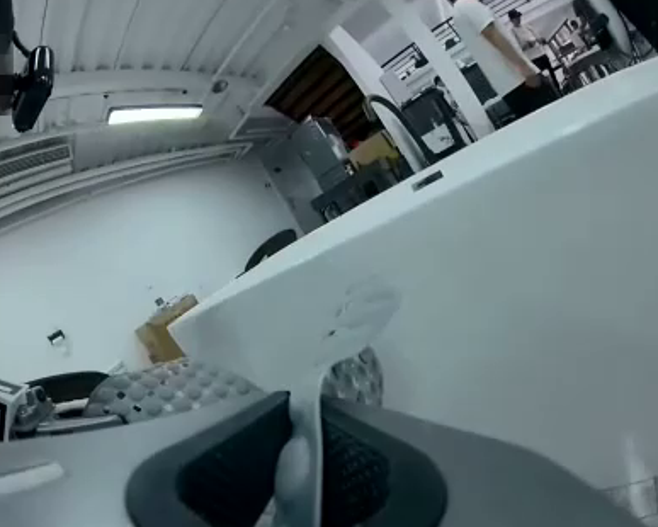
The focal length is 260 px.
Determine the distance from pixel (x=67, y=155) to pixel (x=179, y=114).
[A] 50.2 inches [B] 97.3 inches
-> A
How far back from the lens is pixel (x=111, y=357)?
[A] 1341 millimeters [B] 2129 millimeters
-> B
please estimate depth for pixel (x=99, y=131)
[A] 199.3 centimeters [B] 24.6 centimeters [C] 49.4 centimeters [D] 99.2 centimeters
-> A
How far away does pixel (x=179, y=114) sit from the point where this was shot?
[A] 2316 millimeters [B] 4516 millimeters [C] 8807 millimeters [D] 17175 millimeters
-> A
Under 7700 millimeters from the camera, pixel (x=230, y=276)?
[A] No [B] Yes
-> B
